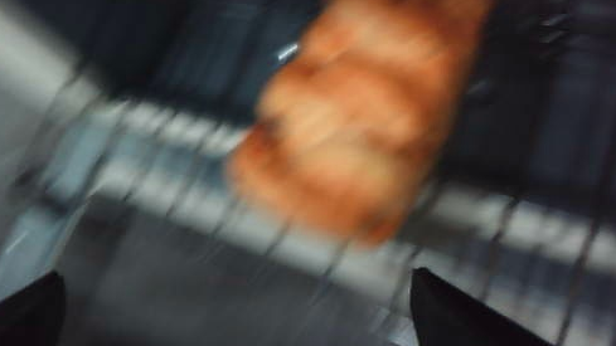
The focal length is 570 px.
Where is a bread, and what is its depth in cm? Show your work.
Position in the image: (365, 105)
Edge pixels: (292, 57), (448, 132)
Span in the image = sqrt((448 - 292)^2 + (132 - 57)^2) = 173 px
Actual span: about 5.3 cm
Depth = focal length * actual span / span in the image = 570 * 5.3 / 173 = 17.5 cm
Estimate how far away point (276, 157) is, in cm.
17.2
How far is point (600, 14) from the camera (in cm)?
23.9
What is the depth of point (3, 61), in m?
0.285
